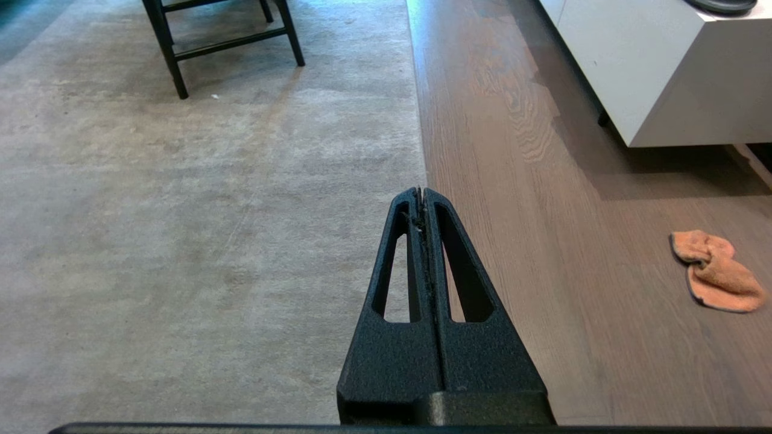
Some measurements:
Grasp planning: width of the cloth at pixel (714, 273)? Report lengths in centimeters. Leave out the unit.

11

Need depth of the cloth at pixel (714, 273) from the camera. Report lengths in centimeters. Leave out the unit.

79

